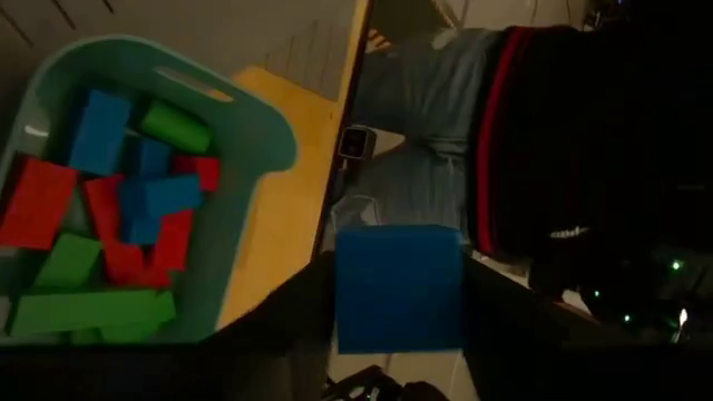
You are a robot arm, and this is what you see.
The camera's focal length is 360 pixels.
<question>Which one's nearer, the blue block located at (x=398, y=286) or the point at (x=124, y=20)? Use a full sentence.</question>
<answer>Between the blue block located at (x=398, y=286) and the point at (x=124, y=20), the one more in the foreground is the blue block located at (x=398, y=286).</answer>
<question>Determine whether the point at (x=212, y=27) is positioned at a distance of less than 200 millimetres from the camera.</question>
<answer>no</answer>
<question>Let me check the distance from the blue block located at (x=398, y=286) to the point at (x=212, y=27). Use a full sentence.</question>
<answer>From the blue block located at (x=398, y=286) to the point at (x=212, y=27) it is 364 millimetres.</answer>
